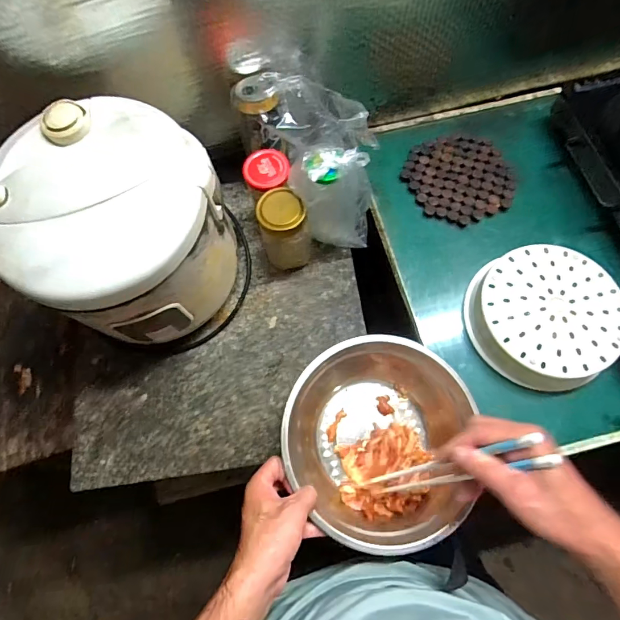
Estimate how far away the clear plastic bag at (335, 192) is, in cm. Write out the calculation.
Edges: (330, 148), (330, 245)
Physical span ≈ 13.9 cm
Span in the image = 245 - 148 = 97 px
Focal length ≈ 410 px
Depth = focal length * physical span / span in the image = 410 * 13.9 / 97 = 58.8 cm
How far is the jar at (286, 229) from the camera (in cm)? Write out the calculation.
Edges: (275, 188), (295, 269)
Physical span ≈ 12.3 cm
Span in the image = sqrt((295 - 275)^2 + (269 - 188)^2) = 83 px
Depth = focal length * physical span / span in the image = 410 * 12.3 / 83 = 60.8 cm
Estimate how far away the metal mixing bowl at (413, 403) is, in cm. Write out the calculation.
Edges: (379, 334), (379, 556)
Physical span ≈ 27.2 cm
Span in the image = 556 - 334 = 222 px
Depth = focal length * physical span / span in the image = 410 * 27.2 / 222 = 50.2 cm
